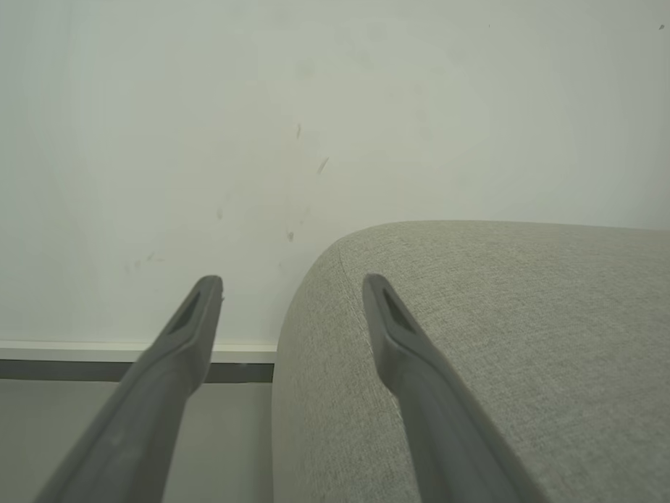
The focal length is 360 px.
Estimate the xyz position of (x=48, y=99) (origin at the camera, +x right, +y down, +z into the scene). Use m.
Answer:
(-0.285, -0.152, 0.331)

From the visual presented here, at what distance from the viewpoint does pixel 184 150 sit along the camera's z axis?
374mm

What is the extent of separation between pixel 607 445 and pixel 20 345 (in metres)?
0.59

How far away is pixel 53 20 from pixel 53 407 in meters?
0.44

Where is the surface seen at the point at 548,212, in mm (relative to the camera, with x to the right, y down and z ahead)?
(275, -49, 481)

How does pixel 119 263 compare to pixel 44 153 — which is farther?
pixel 119 263

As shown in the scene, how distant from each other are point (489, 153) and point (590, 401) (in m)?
0.37

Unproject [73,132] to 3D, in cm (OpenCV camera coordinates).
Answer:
(-26.9, -12.4, 34.6)

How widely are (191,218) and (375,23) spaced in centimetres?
27.9

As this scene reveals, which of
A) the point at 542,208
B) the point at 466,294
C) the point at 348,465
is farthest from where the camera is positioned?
the point at 542,208

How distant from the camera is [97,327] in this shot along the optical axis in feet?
1.43

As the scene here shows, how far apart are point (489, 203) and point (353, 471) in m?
0.41

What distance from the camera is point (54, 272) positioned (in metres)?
0.40

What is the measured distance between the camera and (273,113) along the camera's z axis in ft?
1.23

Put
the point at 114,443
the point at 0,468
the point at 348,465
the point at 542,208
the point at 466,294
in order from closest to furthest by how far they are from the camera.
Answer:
the point at 114,443, the point at 348,465, the point at 466,294, the point at 0,468, the point at 542,208

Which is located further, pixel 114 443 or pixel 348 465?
pixel 348 465

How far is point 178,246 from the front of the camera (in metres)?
0.41

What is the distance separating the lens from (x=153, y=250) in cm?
40.9

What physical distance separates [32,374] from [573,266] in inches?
24.07

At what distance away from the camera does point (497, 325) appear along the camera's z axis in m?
0.15

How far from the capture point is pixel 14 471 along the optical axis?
1.073 ft

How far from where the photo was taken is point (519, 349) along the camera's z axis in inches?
5.34
